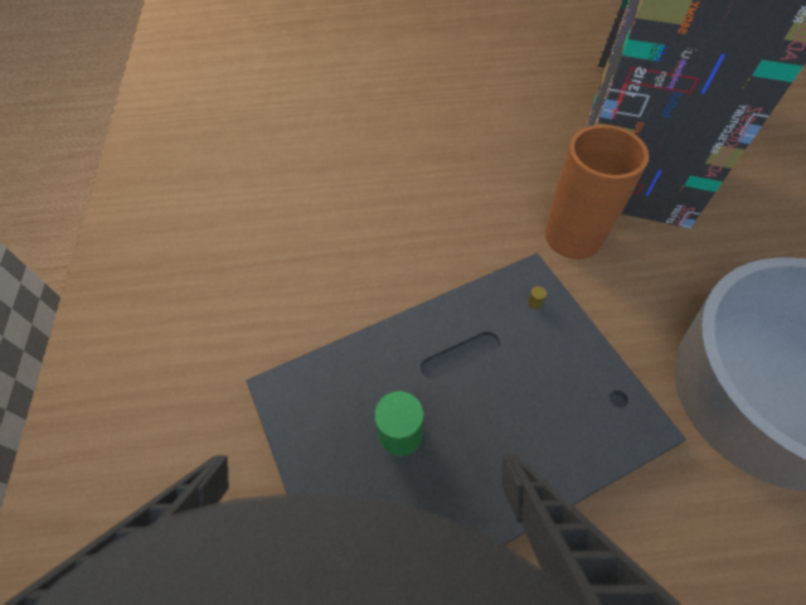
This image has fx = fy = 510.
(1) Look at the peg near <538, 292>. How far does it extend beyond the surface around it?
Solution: 1 cm
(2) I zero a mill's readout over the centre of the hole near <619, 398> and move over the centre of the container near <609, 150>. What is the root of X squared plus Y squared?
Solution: 10 cm
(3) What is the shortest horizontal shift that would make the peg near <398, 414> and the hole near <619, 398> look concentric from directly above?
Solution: 10 cm
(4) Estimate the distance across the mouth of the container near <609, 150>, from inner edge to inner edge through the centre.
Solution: 3 cm
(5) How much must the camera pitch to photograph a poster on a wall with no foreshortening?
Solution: 58 degrees
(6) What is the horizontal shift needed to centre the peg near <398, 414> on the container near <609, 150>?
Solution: 15 cm
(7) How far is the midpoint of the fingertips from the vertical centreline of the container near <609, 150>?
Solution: 18 cm
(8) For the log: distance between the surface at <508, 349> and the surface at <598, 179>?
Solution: 8 cm
